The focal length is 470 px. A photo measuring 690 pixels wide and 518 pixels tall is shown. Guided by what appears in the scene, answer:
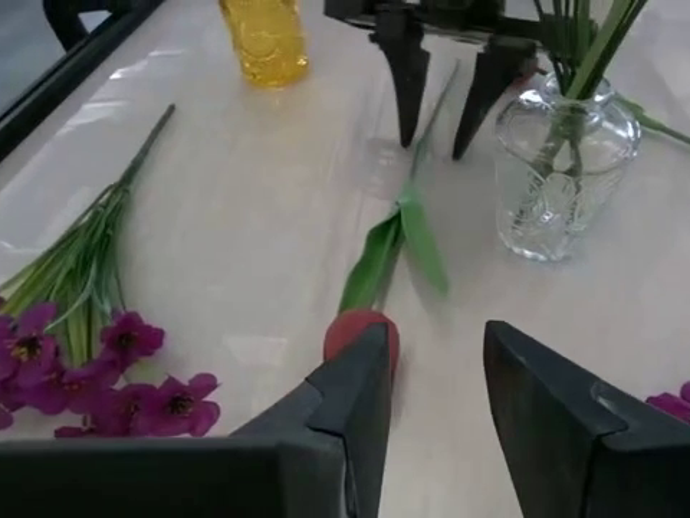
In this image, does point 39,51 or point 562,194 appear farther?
point 39,51

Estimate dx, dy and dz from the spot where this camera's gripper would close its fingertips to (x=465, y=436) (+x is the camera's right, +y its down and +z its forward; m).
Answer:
(0.035, 0.064, 0.106)

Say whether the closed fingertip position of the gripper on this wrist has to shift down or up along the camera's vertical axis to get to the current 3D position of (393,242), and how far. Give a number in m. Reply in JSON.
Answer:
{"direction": "up", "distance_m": 0.030}

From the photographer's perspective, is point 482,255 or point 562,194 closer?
point 562,194

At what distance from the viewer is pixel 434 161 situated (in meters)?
0.340

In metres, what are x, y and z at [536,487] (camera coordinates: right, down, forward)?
(0.031, 0.038, 0.073)

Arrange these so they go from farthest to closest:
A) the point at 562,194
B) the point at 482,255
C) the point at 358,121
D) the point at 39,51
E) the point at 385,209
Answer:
the point at 39,51
the point at 358,121
the point at 385,209
the point at 482,255
the point at 562,194

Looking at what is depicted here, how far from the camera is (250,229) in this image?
0.322 m

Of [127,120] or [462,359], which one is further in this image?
[127,120]

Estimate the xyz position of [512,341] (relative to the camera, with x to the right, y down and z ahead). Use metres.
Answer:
(0.033, 0.016, 0.089)

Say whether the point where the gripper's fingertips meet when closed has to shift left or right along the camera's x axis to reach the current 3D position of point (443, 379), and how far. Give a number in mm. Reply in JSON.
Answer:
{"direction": "right", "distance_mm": 29}

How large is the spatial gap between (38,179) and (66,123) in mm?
77

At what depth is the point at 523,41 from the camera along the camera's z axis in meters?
0.269

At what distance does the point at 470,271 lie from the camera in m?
0.273

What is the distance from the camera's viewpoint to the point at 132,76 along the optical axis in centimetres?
47.9

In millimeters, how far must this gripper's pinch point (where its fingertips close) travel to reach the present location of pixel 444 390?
133

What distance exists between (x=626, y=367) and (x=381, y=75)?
0.323m

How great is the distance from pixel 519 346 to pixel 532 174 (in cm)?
16.5

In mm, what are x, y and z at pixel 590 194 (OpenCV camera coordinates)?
(125, -33, 225)

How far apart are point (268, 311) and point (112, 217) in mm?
139

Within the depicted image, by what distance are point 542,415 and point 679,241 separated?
26.3cm

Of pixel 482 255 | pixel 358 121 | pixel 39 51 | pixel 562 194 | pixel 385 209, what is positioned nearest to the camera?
pixel 562 194

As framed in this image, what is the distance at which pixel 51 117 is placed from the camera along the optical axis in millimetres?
448

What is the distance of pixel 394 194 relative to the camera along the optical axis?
325mm

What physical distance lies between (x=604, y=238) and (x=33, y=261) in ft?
1.220

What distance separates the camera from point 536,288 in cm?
25.9

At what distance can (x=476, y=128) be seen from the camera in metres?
0.325
